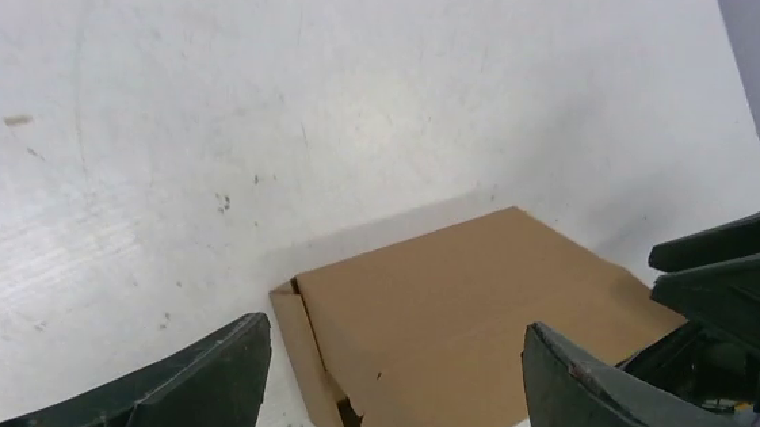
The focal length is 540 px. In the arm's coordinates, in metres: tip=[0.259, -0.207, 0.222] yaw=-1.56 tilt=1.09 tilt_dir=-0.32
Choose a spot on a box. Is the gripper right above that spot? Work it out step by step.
Box: pixel (404, 334)
Spot straight below the gripper: (232, 326)
Error right in the picture ≈ 0.057 m
Error up in the picture ≈ -0.003 m
Picture right, in the arm's axes = (cos(yaw), sin(yaw)) = (cos(-1.56), sin(-1.56)) = (0.011, -1.000)
Picture up, in the arm's axes = (-sin(yaw), cos(yaw)) = (1.000, 0.011)
Move = error right * picture right + error up * picture up = 0.057 * (0.011, -1.000) + (-0.003) * (1.000, 0.011) = (-0.002, -0.057) m
New position = tip + move = (0.259, -0.207) + (-0.002, -0.057) = (0.257, -0.264) m
Length of the move = sqrt((-0.002)^2 + (-0.057)^2) = 0.057 m
Lined up (within 0.02 m)? 0.057 >= 0.02, so no
